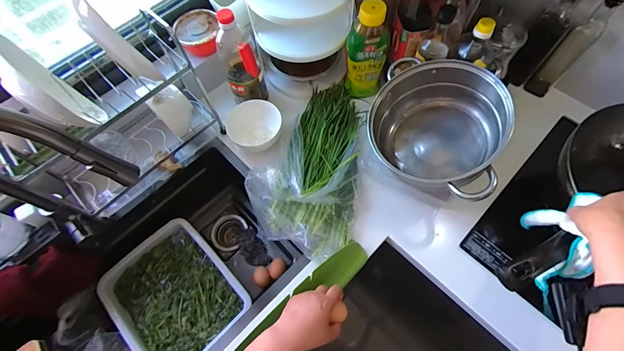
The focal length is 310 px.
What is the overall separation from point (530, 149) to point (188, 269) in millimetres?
861

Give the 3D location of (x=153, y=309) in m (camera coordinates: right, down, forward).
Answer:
(-0.365, 0.309, 0.716)

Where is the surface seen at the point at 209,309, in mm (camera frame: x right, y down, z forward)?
(-234, 308, 713)

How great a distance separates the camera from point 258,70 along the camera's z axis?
718mm

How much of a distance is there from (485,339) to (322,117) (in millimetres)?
1051

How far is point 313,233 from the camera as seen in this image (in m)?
0.639

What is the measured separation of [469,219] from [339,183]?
290 millimetres

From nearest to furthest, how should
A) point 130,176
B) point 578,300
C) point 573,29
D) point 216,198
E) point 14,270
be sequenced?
1. point 578,300
2. point 130,176
3. point 14,270
4. point 573,29
5. point 216,198

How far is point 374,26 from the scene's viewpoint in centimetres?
63.8

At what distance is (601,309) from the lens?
328 millimetres

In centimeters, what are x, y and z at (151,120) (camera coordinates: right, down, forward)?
(-38.3, -13.2, 74.0)

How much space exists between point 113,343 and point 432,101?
87.4 cm

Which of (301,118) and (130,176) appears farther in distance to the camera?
(301,118)

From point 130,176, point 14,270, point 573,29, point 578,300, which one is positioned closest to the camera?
point 578,300

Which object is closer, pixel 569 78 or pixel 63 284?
pixel 63 284

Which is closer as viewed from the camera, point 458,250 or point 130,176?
point 130,176

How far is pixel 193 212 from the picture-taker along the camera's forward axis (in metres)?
0.866

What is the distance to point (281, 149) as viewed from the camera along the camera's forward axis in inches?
28.30

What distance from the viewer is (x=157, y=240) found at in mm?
777

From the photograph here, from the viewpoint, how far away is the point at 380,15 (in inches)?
24.61

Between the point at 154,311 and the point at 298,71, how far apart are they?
70.8cm

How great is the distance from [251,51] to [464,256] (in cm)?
63.1

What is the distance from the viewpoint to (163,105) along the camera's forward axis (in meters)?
0.641
